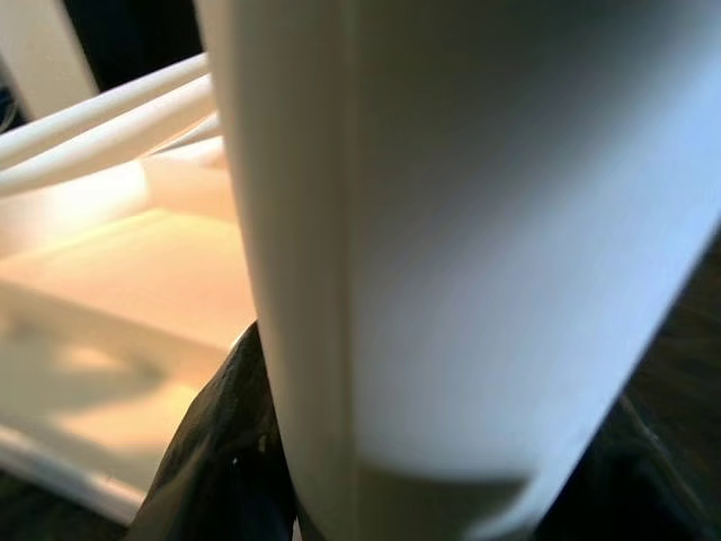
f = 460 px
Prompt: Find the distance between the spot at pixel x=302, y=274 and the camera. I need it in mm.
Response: 55

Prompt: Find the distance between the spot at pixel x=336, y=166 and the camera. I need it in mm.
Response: 46

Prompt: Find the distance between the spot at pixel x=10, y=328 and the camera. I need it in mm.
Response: 230

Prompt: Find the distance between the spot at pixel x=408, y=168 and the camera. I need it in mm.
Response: 44

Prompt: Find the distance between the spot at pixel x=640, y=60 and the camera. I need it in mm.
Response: 41

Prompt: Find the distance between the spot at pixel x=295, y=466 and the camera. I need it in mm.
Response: 62

